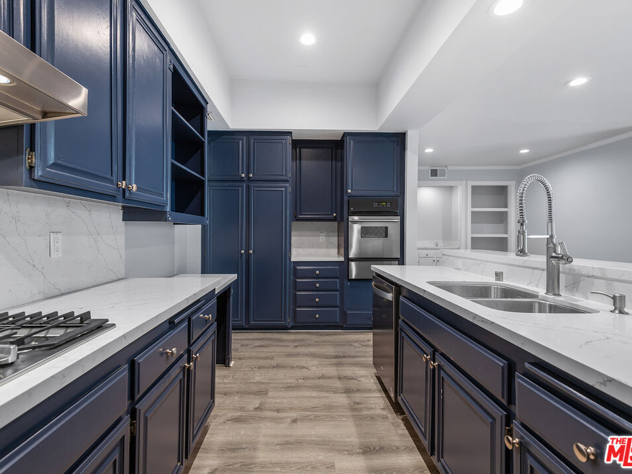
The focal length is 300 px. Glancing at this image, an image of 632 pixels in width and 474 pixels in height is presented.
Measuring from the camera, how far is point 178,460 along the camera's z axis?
4.21ft

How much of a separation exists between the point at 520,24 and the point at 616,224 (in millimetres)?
4678

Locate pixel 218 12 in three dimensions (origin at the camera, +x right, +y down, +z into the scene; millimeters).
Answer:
(-785, -1787, 2383)

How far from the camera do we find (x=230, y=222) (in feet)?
11.7

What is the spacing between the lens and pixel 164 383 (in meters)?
1.12

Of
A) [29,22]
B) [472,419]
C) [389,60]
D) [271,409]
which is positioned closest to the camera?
[29,22]

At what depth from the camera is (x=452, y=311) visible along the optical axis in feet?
4.31

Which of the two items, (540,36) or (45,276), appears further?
(540,36)

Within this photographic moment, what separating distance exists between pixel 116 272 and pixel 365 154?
2865 millimetres

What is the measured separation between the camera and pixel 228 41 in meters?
2.75

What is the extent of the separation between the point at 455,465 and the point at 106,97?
6.98ft

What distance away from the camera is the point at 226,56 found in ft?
9.87

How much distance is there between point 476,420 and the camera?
3.64 ft

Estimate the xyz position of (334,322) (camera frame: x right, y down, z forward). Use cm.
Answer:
(22, 104, 369)

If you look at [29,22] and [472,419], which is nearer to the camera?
[29,22]

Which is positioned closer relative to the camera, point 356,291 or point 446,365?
point 446,365

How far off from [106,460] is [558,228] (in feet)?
23.5

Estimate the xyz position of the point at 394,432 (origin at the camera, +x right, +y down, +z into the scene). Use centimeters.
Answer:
(47, 118, 185)

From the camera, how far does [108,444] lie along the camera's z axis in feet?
2.59

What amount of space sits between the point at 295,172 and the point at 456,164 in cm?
422

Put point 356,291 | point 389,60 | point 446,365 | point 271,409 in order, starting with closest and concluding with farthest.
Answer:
point 446,365
point 271,409
point 389,60
point 356,291

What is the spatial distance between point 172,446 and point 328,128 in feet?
10.6

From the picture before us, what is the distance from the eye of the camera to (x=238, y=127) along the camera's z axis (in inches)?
137
